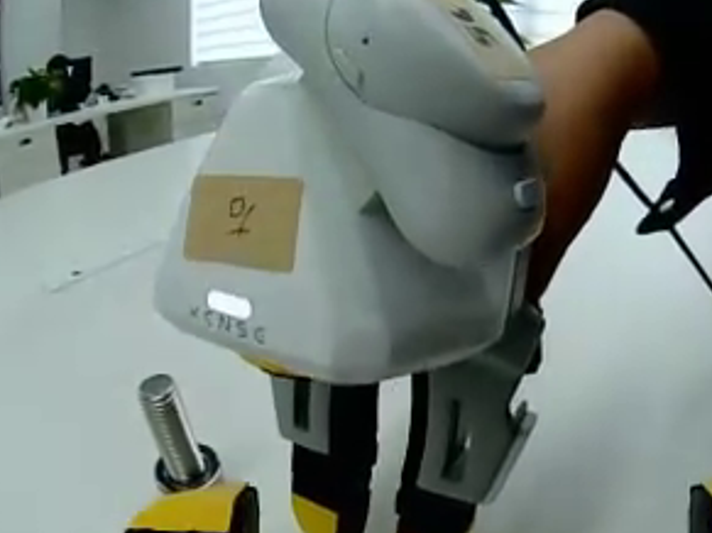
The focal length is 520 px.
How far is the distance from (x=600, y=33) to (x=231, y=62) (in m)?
3.794

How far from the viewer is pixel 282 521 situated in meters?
0.221

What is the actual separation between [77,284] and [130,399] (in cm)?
23.0

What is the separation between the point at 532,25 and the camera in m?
2.269

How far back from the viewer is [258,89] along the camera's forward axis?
8.8 centimetres

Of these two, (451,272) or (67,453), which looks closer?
(451,272)

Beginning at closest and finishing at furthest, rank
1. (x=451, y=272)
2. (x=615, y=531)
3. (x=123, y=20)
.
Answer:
1. (x=451, y=272)
2. (x=615, y=531)
3. (x=123, y=20)

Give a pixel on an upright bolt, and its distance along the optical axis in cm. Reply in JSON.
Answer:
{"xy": [167, 426], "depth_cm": 21.3}

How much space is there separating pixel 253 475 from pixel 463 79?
0.237m

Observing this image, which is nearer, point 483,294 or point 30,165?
point 483,294

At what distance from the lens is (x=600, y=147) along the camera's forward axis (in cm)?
14.3

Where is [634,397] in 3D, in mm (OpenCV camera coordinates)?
(170, 83, 281)

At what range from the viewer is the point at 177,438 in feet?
0.711

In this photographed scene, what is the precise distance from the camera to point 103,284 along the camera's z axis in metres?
0.474

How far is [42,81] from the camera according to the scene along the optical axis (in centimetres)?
239.7

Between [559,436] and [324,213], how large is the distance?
0.771ft

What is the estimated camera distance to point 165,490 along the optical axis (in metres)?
0.221

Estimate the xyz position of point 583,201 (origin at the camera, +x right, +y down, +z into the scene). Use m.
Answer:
(0.067, -0.020, 0.143)
